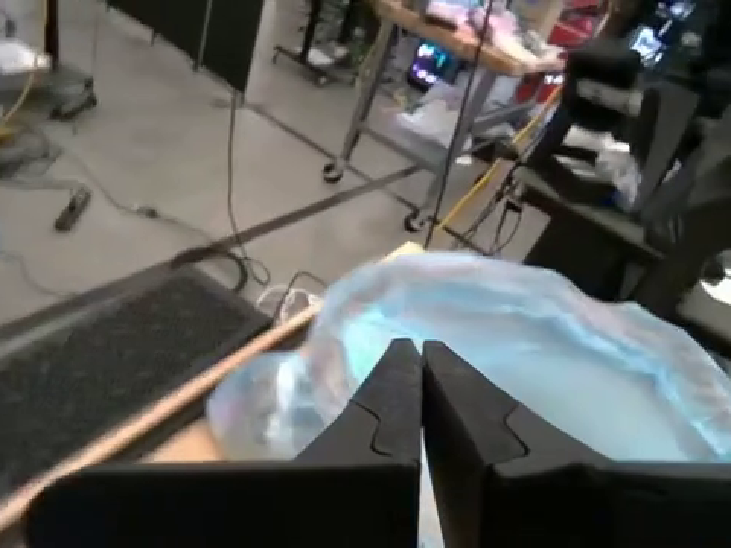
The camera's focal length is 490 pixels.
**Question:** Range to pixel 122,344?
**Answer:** Along the camera's viewing axis, pixel 122,344 is 0.895m out.

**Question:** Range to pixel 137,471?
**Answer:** Along the camera's viewing axis, pixel 137,471 is 0.035m out.

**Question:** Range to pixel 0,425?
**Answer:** Along the camera's viewing axis, pixel 0,425 is 0.713m out.

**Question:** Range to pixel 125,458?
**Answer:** Along the camera's viewing axis, pixel 125,458 is 0.479m out.

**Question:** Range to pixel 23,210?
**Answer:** Along the camera's viewing axis, pixel 23,210 is 1.942m out.

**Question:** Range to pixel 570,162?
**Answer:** Along the camera's viewing axis, pixel 570,162 is 1.053m out.

